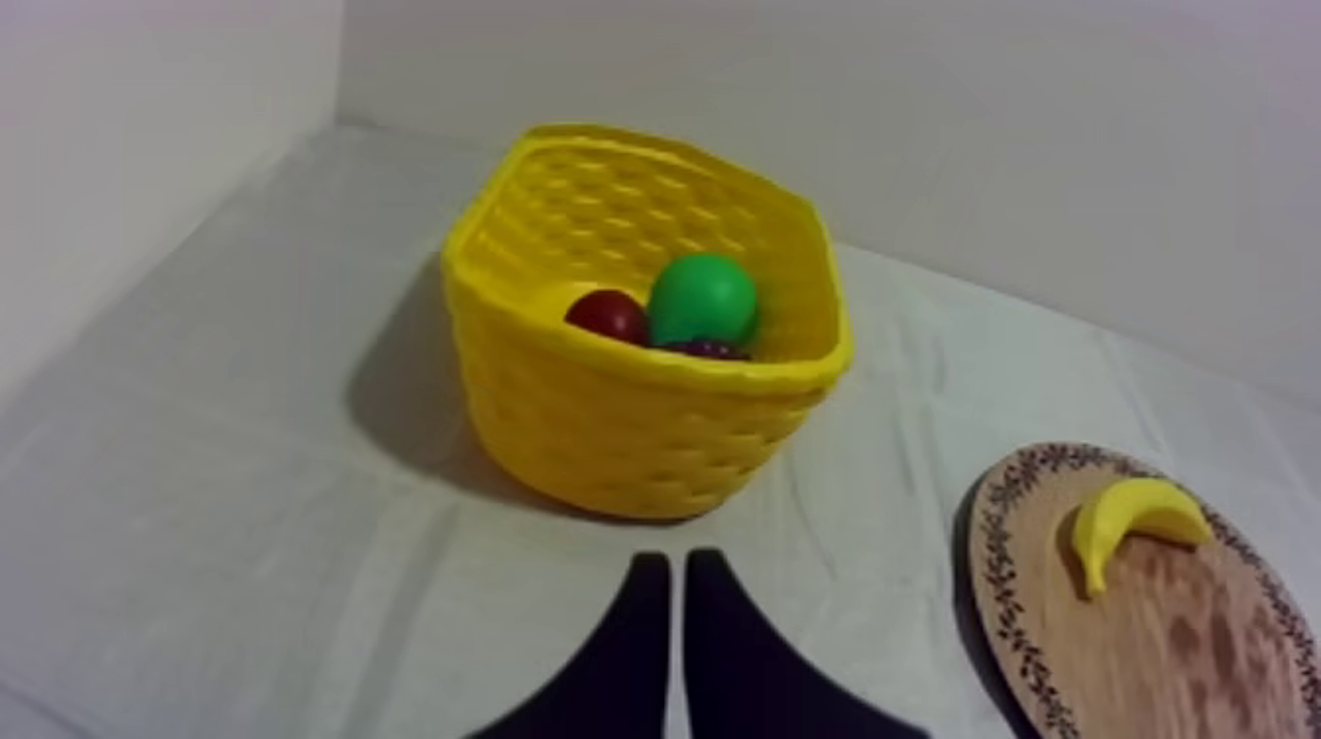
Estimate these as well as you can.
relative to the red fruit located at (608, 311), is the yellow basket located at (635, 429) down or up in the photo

Down.

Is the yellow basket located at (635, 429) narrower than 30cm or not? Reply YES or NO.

YES.

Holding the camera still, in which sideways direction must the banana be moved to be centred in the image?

Left.

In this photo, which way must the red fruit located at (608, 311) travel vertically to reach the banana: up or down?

Down.

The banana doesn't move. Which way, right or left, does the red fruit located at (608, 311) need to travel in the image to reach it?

Right.

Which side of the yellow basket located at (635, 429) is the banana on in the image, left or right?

Right.

